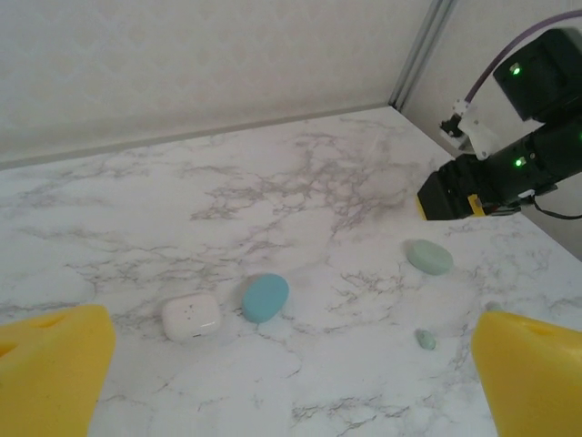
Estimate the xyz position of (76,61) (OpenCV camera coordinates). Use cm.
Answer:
(-27.6, -20.3, 45.6)

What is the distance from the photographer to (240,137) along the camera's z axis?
24.64 inches

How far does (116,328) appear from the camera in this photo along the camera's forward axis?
36.1 cm

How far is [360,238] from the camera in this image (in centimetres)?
52.0

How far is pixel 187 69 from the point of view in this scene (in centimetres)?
54.5

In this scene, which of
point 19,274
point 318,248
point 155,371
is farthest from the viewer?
point 318,248

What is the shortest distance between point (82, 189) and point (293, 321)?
33.0cm

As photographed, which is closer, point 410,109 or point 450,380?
point 450,380

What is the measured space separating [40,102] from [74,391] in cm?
52.3

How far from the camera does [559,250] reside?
0.599 m

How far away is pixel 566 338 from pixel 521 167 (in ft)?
1.117

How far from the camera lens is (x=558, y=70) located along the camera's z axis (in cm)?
31.1

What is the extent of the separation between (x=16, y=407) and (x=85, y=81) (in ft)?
1.724

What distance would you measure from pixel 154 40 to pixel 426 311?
1.699ft

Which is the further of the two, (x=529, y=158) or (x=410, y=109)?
(x=410, y=109)

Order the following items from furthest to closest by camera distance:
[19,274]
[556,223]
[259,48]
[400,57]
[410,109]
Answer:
[410,109], [400,57], [556,223], [259,48], [19,274]

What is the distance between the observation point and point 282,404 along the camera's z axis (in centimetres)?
34.4

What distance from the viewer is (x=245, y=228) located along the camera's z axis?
1.595ft

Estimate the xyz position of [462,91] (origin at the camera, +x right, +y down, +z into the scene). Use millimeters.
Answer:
(371, -270, 753)

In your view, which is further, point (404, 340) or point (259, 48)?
point (259, 48)

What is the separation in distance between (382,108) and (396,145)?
14.2 cm

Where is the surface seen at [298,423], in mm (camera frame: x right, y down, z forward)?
(9, 196, 336)

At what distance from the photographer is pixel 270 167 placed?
586mm
